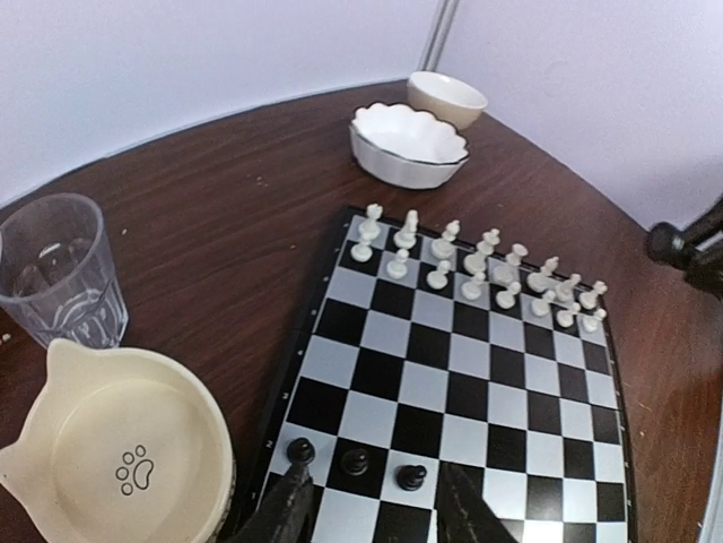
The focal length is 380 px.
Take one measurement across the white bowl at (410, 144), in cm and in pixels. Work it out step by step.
Actual size: about 12.2 cm
Edges: (351, 128), (460, 165)
Size in the image = sqrt((460 - 351)^2 + (165 - 128)^2) = 115 px
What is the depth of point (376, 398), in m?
0.230
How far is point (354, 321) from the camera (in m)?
0.263
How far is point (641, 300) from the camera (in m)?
0.388
